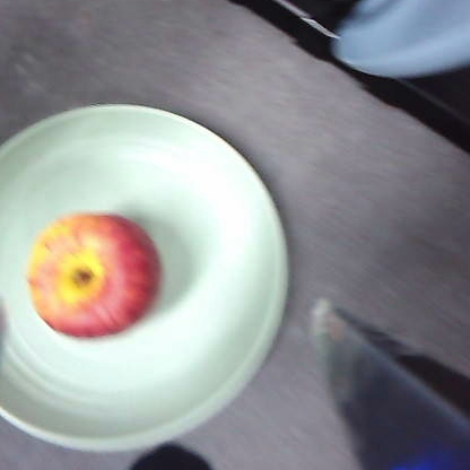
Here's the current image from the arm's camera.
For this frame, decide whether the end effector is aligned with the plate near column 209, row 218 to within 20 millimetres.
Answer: no
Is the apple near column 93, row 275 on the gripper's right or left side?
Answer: left
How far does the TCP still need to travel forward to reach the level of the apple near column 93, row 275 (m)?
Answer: 0.105 metres
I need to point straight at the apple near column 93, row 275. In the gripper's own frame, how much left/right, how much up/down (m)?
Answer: 0.033 metres left and 0.044 metres down
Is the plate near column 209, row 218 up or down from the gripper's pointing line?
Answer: down
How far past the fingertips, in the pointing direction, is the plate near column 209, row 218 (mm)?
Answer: 175 millimetres
